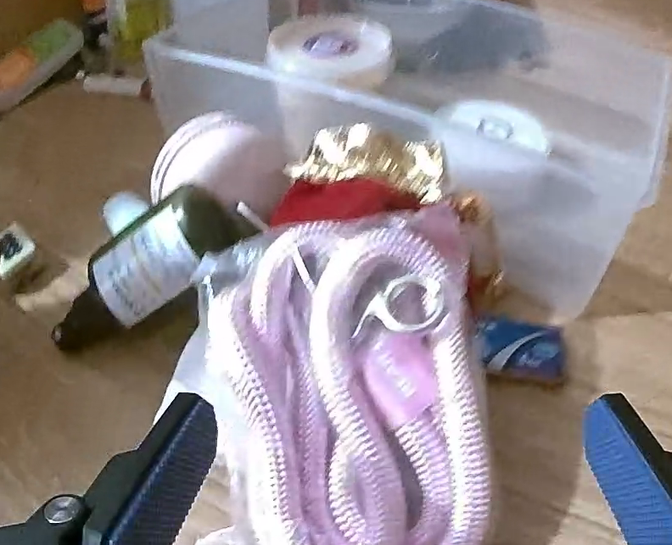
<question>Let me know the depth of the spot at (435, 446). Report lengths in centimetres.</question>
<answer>14 cm</answer>
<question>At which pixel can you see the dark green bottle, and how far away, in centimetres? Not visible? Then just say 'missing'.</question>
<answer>(151, 253), 17 cm</answer>
